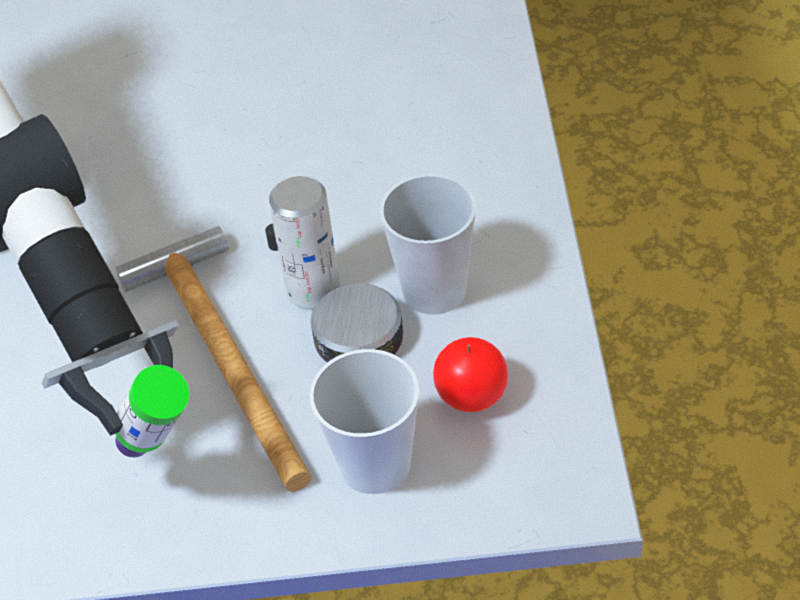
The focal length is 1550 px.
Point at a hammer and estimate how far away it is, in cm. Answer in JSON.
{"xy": [219, 342], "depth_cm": 144.0}
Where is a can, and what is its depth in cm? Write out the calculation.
Pixel: (304, 239)
Edges: (278, 246), (332, 236)
Apparent size = sqrt((332 - 278)^2 + (246 - 236)^2) = 55 px
True size ≈ 5.1 cm
Distance = focal length * true size / apparent size = 1550 * 5.1 / 55 = 143.7 cm
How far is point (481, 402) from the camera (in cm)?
136.5
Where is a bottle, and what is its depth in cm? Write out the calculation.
Pixel: (150, 410)
Edges: (124, 398), (173, 425)
Apparent size = sqrt((173 - 124)^2 + (425 - 398)^2) = 56 px
True size ≈ 4.4 cm
Distance = focal length * true size / apparent size = 1550 * 4.4 / 56 = 121.8 cm
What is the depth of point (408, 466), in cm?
134.9
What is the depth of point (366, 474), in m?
1.317
